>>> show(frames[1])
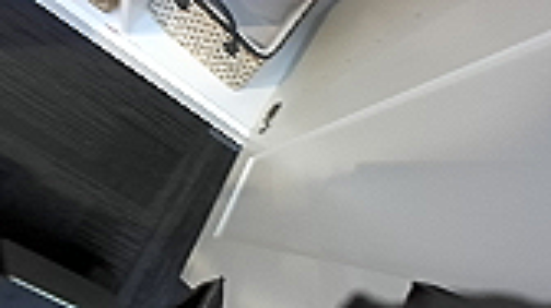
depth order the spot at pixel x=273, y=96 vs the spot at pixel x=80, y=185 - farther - The spot at pixel x=273, y=96
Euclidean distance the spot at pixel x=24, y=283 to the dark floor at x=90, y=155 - 0.34 m
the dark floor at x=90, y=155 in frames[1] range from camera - 0.66 m
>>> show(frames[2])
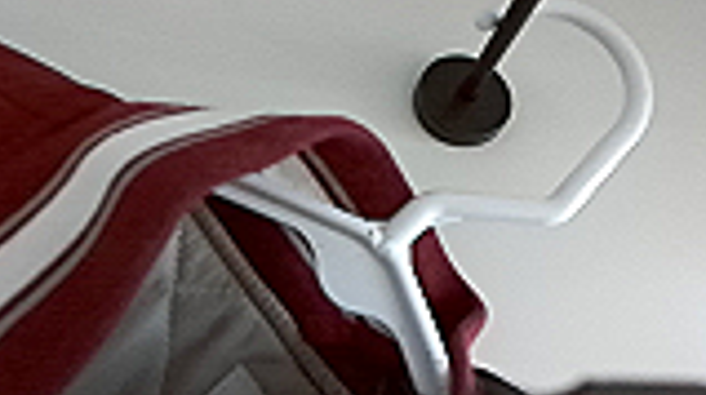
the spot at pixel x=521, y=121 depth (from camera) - 0.21 m
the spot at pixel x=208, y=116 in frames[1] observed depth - 0.76 m
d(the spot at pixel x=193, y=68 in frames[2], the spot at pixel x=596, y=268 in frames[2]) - 0.21 m
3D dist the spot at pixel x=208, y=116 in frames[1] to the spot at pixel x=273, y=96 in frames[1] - 0.18 m
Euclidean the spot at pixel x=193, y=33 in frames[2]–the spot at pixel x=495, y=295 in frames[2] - 0.19 m
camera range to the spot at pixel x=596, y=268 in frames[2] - 0.19 m
